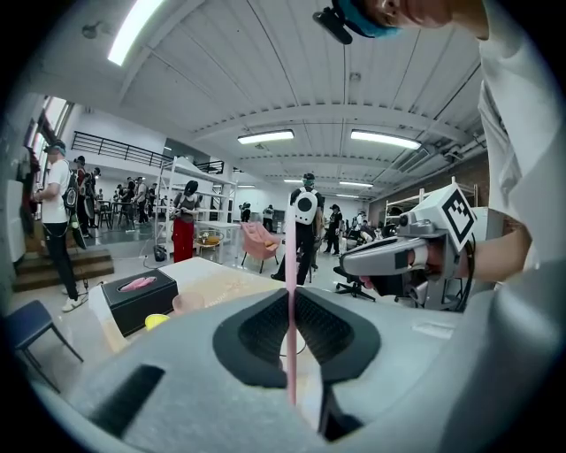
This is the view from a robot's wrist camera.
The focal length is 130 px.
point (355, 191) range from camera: 4.89 m
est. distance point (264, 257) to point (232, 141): 3.12 m
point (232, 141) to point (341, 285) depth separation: 1.07 m
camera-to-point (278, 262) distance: 2.88 m
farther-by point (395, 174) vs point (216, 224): 0.95 m
